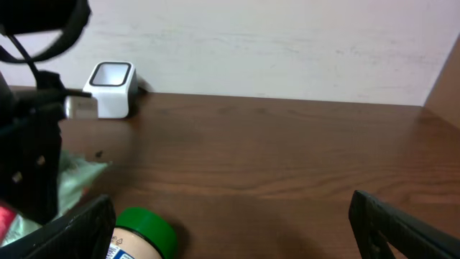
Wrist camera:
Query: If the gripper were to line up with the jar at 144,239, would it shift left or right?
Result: left
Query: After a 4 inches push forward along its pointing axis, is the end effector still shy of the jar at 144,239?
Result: no
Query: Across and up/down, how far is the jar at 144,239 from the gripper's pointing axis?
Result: 2.8 inches left, 3.7 inches down
